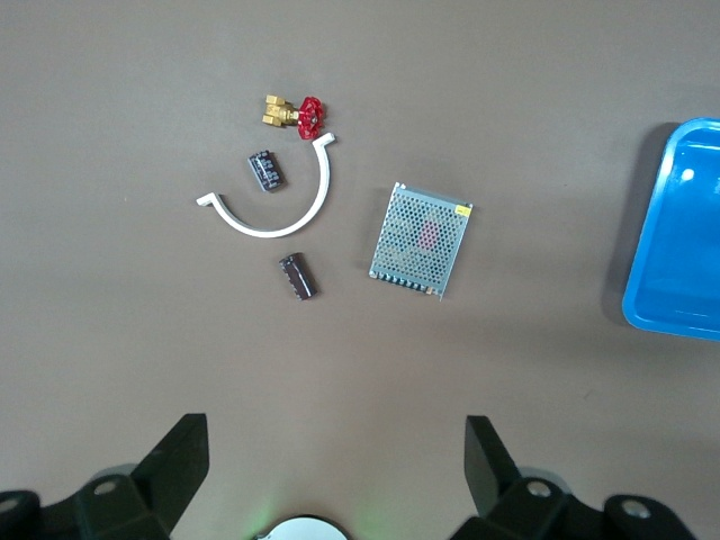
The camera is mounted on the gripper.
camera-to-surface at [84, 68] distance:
0.567 metres
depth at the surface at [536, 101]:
0.542 metres
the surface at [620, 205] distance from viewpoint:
0.561 metres
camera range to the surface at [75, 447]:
0.686 metres
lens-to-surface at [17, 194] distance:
0.607 metres
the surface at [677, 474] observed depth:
0.632 metres
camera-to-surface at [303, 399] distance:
0.645 metres
